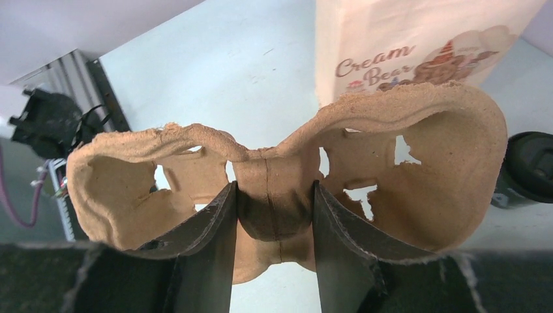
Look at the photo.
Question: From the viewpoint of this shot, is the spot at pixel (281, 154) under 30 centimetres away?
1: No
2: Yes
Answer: 2

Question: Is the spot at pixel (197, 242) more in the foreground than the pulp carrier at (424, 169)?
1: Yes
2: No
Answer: 1

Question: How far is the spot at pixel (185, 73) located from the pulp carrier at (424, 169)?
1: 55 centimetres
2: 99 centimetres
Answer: 1

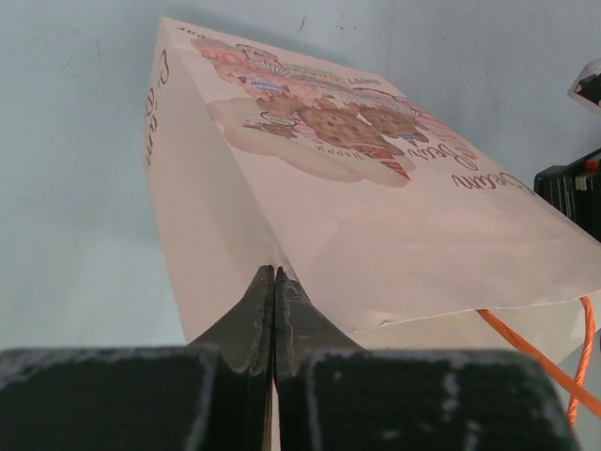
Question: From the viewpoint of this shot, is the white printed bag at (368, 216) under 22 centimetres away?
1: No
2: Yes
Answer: 2

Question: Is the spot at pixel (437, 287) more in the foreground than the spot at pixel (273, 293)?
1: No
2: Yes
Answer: 1

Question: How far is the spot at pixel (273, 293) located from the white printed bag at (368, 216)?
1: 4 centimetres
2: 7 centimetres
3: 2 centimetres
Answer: 2

